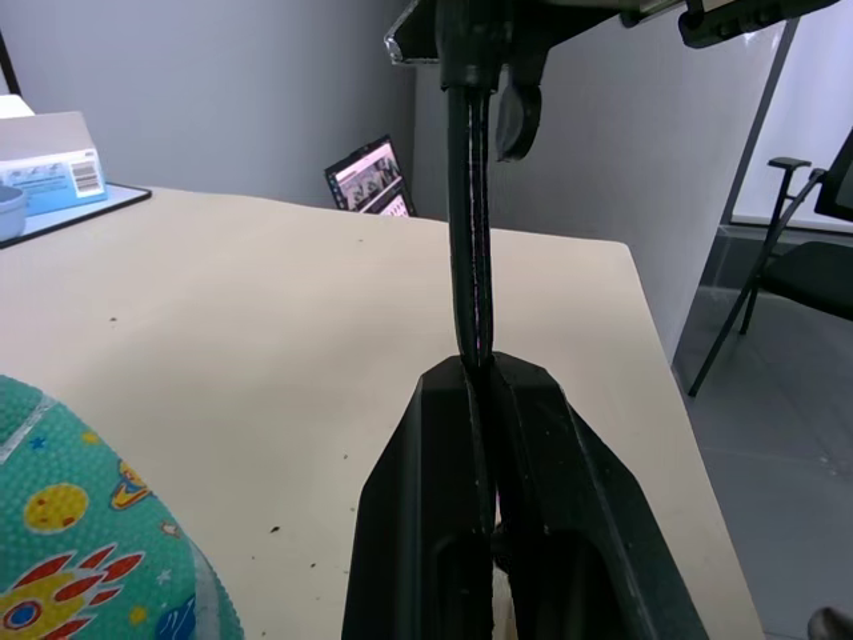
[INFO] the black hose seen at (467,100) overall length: 2 in
